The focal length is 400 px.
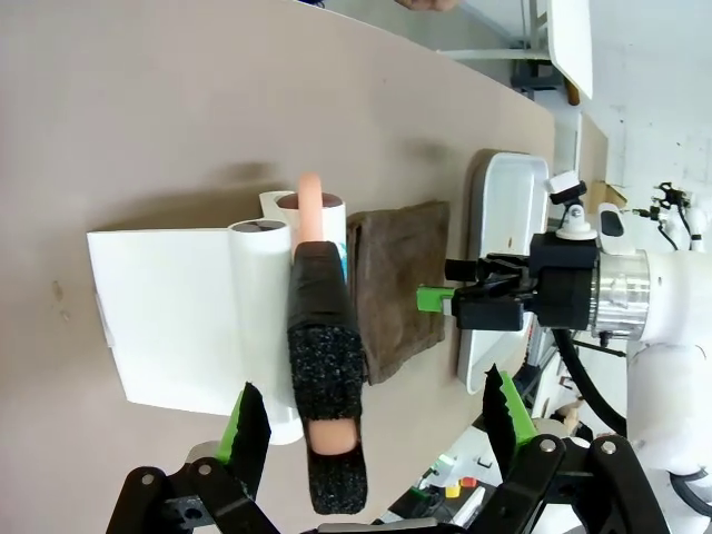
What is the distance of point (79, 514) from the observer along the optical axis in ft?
0.60

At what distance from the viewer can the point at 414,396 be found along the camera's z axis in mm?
499

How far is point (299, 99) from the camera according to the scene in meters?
0.26

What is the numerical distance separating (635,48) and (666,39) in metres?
0.32

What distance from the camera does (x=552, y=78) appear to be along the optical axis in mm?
2761

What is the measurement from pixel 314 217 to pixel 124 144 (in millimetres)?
112

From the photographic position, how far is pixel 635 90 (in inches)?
97.48

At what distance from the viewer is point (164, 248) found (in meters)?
0.17

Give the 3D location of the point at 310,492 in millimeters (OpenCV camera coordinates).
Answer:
(-18, 71, 127)

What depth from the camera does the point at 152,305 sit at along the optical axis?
182 mm

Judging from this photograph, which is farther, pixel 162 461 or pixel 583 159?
pixel 583 159

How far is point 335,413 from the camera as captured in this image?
0.12 metres

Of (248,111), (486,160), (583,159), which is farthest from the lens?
(583,159)

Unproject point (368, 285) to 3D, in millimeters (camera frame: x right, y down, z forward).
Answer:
(5, -2, 357)

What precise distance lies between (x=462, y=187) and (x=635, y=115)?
3.22 metres

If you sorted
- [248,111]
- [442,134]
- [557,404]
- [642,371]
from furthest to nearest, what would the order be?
[557,404] → [442,134] → [642,371] → [248,111]

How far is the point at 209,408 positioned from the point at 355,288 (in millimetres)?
174

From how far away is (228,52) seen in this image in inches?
8.15

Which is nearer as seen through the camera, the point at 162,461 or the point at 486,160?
the point at 162,461

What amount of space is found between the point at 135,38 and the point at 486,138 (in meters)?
0.46

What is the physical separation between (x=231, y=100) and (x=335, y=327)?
18.4 cm

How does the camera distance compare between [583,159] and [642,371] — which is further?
[583,159]

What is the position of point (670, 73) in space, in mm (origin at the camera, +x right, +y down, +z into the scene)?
(2468, -1721, 2213)
